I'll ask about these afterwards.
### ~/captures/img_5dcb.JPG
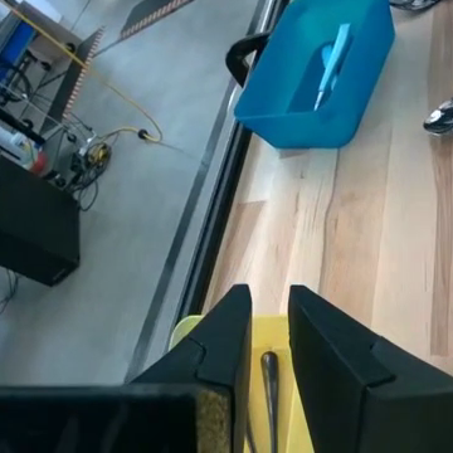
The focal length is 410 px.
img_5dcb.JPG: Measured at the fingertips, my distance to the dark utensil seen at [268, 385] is 26.0 cm.
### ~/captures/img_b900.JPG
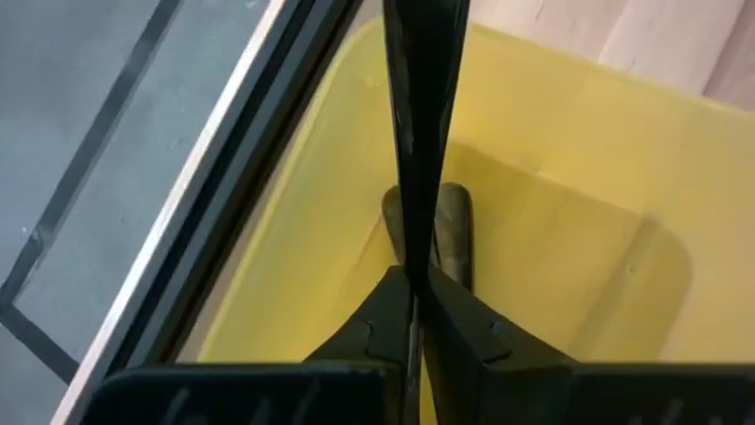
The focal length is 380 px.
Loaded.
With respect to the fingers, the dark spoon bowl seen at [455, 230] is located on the right.
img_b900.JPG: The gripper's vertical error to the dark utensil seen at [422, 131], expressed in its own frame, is 4.6 cm up.
